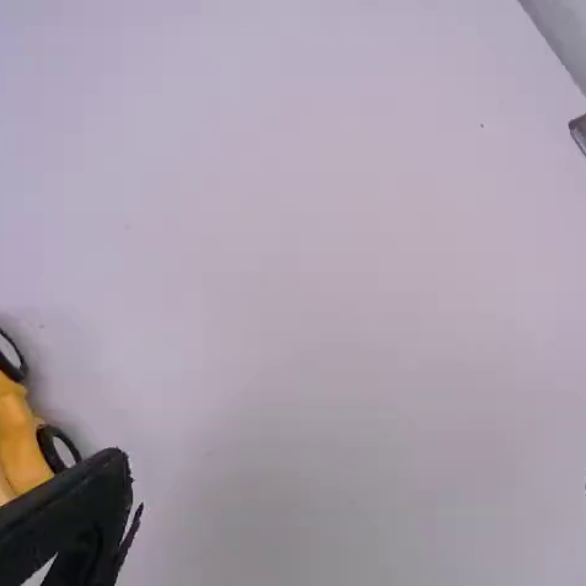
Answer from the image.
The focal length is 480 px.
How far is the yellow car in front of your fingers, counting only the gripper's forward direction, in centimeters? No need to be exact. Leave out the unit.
5
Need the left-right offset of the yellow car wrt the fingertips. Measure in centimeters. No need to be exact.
left: 12
